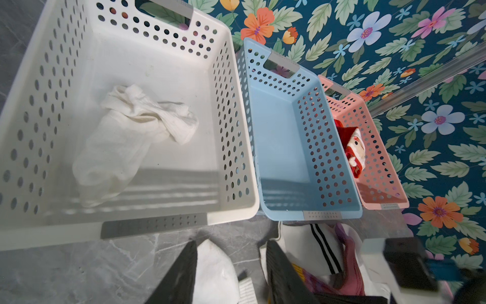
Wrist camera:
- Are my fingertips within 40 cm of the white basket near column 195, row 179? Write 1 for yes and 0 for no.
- 1
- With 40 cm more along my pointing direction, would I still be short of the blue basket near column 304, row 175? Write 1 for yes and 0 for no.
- 0
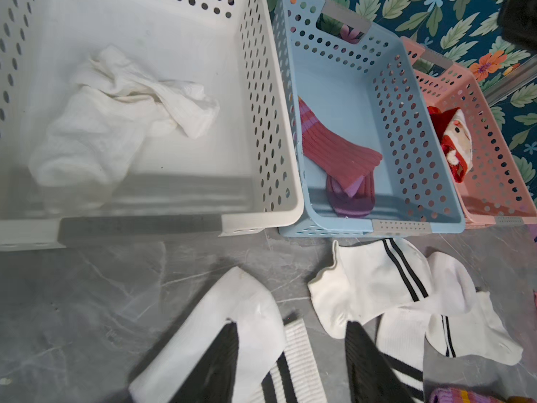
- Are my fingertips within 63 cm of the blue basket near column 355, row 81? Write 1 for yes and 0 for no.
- 1
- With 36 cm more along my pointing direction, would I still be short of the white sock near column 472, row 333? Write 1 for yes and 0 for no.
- 0
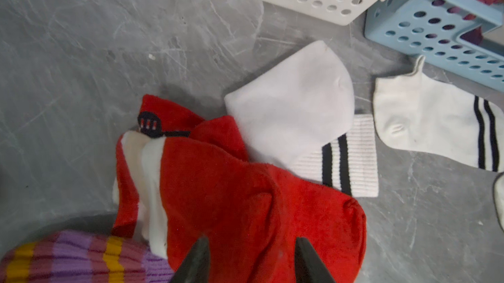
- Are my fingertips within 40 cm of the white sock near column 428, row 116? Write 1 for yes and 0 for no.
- 1
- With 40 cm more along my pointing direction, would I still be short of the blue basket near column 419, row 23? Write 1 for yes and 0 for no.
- 0
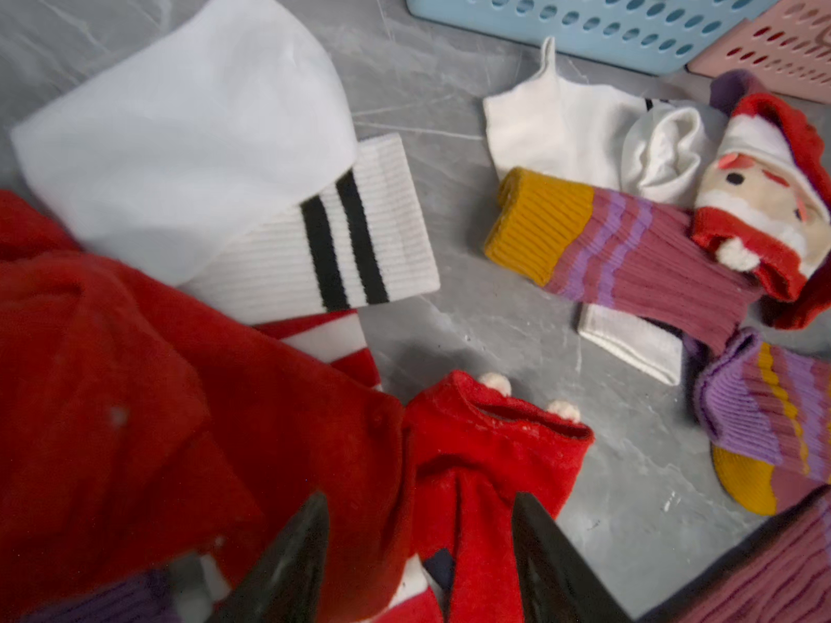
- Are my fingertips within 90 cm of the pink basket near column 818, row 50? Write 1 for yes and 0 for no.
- 1
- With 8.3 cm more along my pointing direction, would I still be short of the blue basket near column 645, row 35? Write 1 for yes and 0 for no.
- 1
